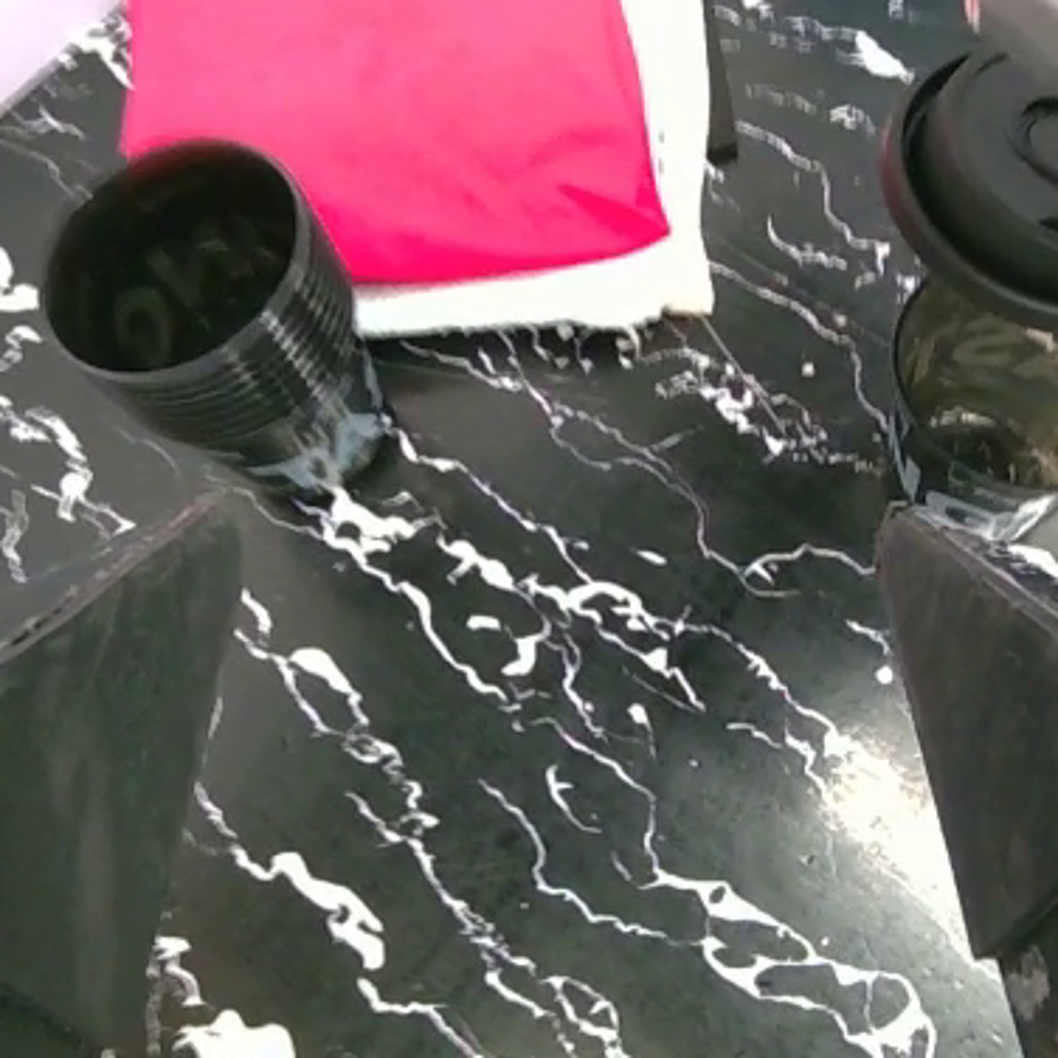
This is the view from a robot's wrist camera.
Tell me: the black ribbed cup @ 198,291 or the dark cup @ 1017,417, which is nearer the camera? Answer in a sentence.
That would be the dark cup.
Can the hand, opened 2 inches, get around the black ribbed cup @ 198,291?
No.
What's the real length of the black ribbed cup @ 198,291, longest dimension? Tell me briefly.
Roughly 5.6 inches.
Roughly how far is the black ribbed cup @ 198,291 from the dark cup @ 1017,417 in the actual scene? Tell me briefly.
Around 11.2 inches, point to point.
